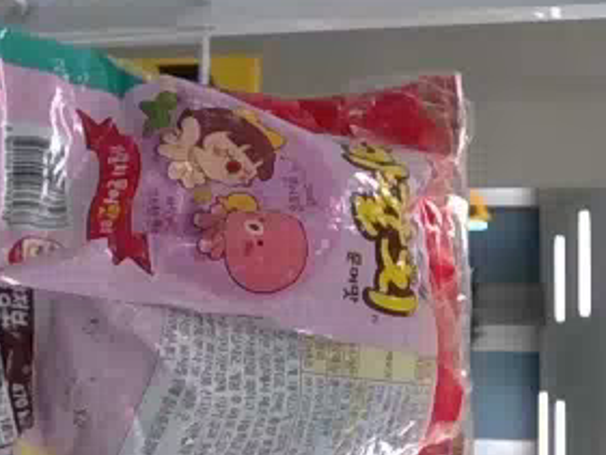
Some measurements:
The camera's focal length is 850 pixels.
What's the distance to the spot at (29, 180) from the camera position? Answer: approximately 222 millimeters
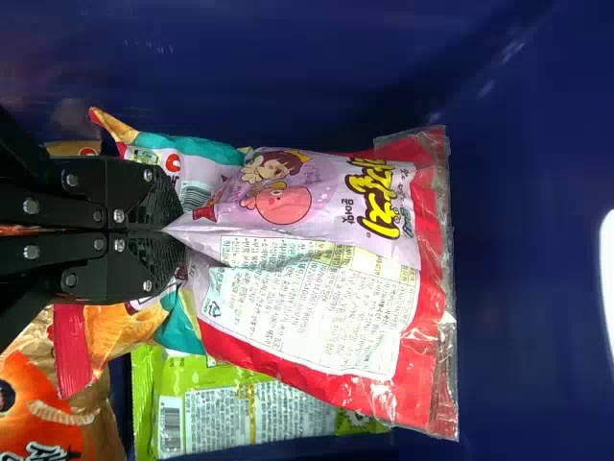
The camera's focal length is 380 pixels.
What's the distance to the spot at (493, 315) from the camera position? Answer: approximately 243 millimeters
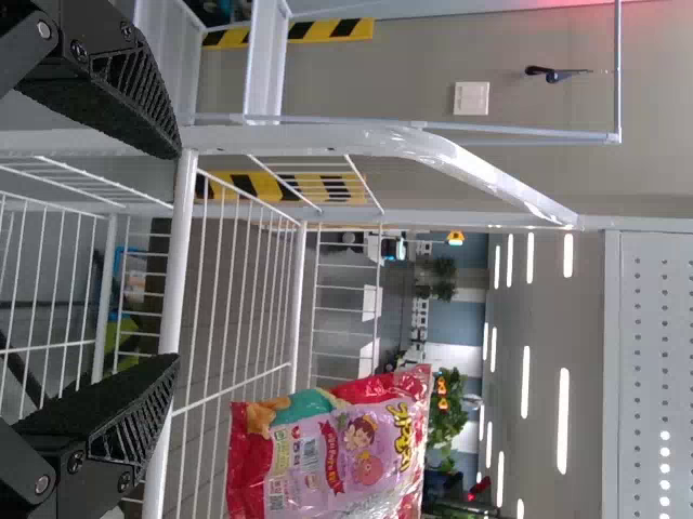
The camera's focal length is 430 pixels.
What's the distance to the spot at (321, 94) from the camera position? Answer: approximately 1644 millimeters
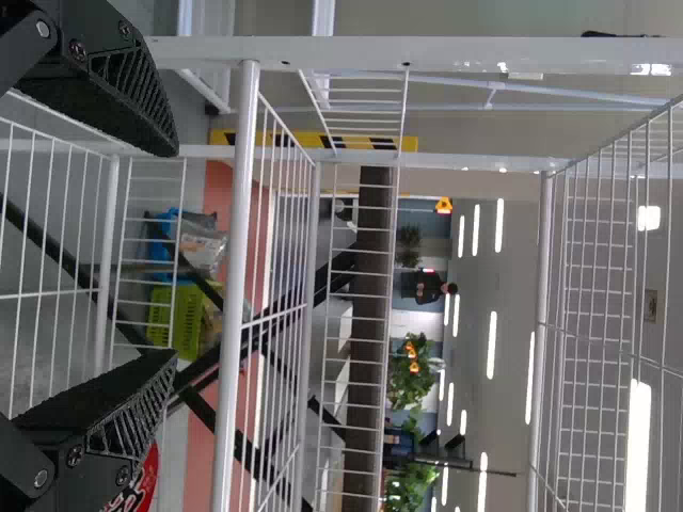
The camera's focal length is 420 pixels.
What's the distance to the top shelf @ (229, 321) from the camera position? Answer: approximately 264 millimeters
